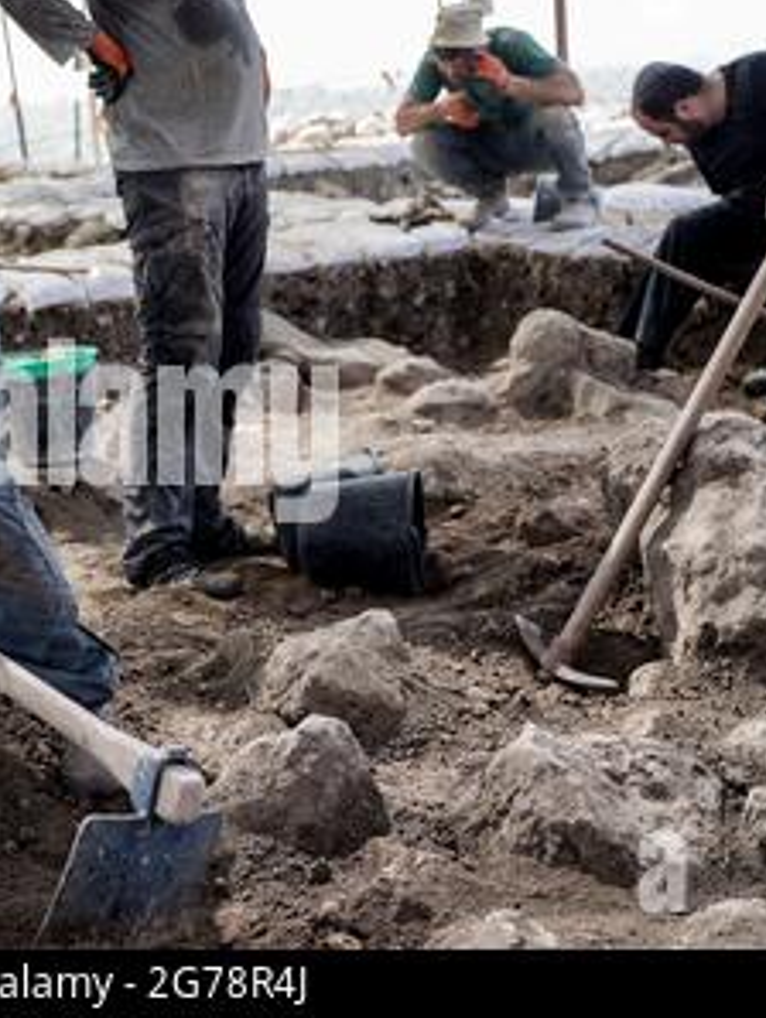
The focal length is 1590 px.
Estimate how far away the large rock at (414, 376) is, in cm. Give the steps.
Edge pixels: (378, 389), (438, 363)
Real size ≈ 24.2 cm
Size in the image = √((438 − 378)² + (389 − 363)²) = 65 px
Distance from the camera = focal length × real size ÷ size in the image = 1590 × 24.2 ÷ 65 = 592.0 cm
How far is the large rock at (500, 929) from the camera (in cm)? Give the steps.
Edge pixels: (425, 943), (560, 943)
Real size ≈ 18.5 cm
Size in the image = 560 − 425 = 135 px
Distance from the camera = focal length × real size ÷ size in the image = 1590 × 18.5 ÷ 135 = 217.9 cm
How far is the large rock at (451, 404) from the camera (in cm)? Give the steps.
Edge pixels: (407, 400), (497, 406)
Real size ≈ 31.6 cm
Size in the image = √((497 − 407)² + (406 − 400)²) = 90 px
Distance from the camera = focal length × real size ÷ size in the image = 1590 × 31.6 ÷ 90 = 558.3 cm
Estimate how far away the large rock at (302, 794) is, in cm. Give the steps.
Edge pixels: (215, 798), (384, 798)
Real size ≈ 28.5 cm
Size in the image = 384 − 215 = 169 px
Distance from the camera = focal length × real size ÷ size in the image = 1590 × 28.5 ÷ 169 = 268.1 cm
